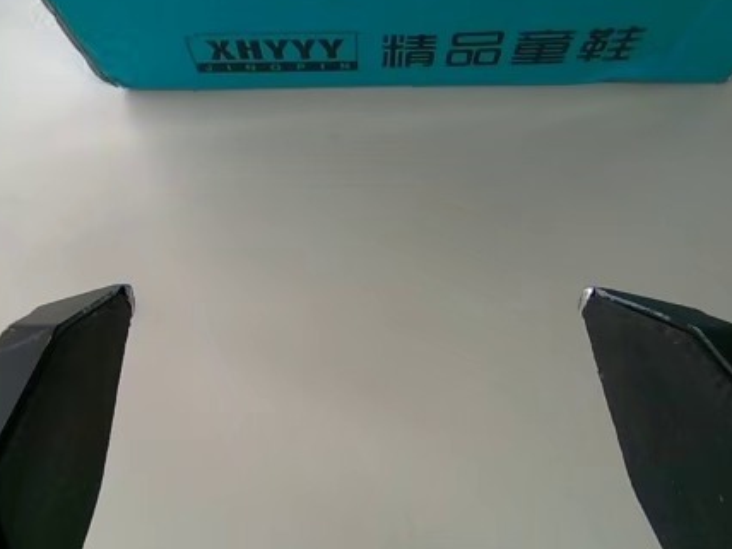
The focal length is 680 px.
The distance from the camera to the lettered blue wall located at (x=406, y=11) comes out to 20 centimeters.
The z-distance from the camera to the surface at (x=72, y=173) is 23 centimeters.
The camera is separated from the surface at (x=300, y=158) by 23 centimeters.
